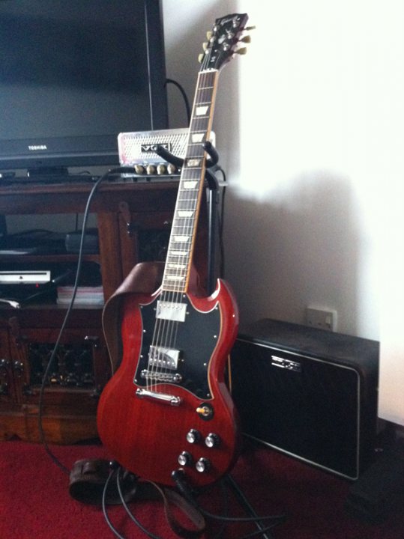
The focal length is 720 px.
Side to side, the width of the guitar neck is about 0.05 meters.
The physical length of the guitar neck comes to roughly 0.48 meters.
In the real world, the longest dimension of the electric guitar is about 0.97 meters.
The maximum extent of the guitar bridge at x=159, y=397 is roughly 0.09 meters.
